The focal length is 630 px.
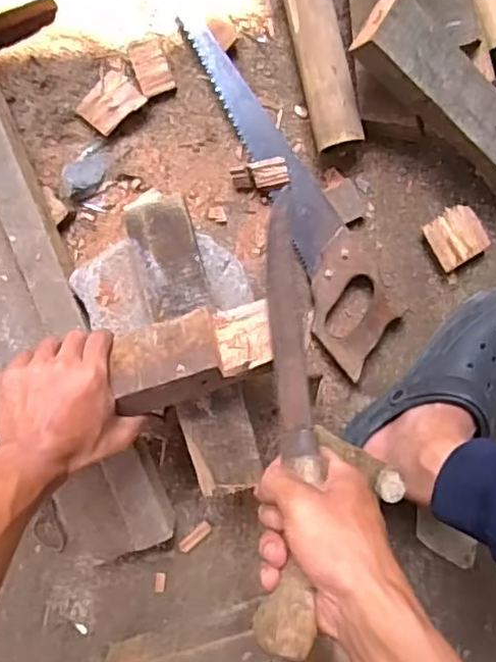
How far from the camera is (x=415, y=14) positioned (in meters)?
0.558

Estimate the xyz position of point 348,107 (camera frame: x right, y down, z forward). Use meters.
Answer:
(0.101, -0.223, 0.623)

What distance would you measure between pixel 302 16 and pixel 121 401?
1.356 ft

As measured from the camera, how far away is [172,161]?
0.688m

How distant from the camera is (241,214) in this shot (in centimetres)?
68.5

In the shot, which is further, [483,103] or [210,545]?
[210,545]

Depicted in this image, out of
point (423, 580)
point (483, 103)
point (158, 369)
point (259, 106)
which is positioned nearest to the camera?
point (158, 369)

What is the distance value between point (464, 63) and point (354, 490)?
42.6 cm

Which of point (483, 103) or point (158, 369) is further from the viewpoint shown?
point (483, 103)

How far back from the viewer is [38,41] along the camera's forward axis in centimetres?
66.4

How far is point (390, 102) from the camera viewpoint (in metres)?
0.623

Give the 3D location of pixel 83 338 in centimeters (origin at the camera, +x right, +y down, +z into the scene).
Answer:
(-13.8, 0.6, 53.6)

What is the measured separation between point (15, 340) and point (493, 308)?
485 millimetres

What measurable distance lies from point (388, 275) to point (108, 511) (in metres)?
0.385

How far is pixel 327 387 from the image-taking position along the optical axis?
27.86 inches

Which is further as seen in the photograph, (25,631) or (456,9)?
(25,631)

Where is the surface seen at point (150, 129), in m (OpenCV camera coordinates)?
(-0.107, -0.220, 0.690)

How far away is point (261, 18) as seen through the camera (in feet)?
2.179

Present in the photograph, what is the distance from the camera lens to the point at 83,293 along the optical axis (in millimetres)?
620

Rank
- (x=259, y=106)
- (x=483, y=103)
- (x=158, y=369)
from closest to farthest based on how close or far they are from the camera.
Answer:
(x=158, y=369) → (x=483, y=103) → (x=259, y=106)

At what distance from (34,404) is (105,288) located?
0.155 meters

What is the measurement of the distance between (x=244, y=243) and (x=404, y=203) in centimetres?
18.1

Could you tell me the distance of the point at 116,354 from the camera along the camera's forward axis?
1.782 feet
